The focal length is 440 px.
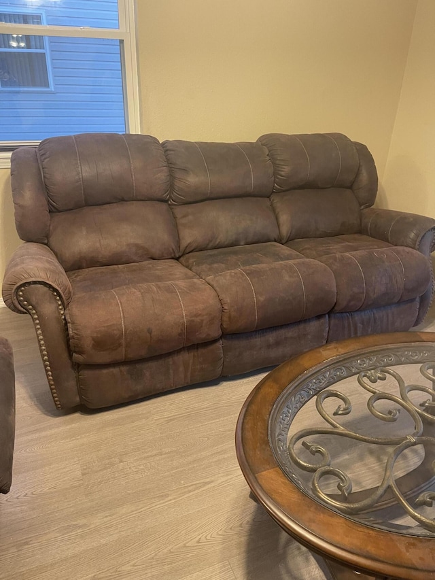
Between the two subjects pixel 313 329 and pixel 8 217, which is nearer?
pixel 313 329

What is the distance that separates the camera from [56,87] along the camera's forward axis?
257 centimetres

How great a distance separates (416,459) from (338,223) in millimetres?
1502

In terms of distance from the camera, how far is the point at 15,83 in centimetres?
250

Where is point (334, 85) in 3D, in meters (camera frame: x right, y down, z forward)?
(0.81, -1.42, 3.05)

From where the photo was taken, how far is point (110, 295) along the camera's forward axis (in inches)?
69.0

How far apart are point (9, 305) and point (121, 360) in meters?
0.46

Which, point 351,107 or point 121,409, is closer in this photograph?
point 121,409

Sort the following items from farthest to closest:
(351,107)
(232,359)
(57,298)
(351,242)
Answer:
(351,107) → (351,242) → (232,359) → (57,298)

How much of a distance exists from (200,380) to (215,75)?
6.06 feet

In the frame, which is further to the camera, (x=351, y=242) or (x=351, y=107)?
(x=351, y=107)

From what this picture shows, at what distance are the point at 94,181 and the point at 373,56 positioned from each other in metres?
2.21

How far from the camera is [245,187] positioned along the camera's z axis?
8.25 feet

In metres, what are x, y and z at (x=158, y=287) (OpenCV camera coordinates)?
(-0.25, -0.01, 1.85)

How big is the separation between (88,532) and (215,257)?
1375 millimetres

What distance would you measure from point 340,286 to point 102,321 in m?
1.12

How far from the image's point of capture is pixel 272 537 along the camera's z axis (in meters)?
1.37

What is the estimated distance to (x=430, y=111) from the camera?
3.04 metres

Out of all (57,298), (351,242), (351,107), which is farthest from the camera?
(351,107)

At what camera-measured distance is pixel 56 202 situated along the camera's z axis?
84.4 inches

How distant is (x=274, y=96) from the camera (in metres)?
2.91

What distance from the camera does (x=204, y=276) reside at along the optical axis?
2076 mm

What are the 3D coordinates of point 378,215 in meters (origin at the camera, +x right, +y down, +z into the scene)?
(1.00, -0.46, 2.72)
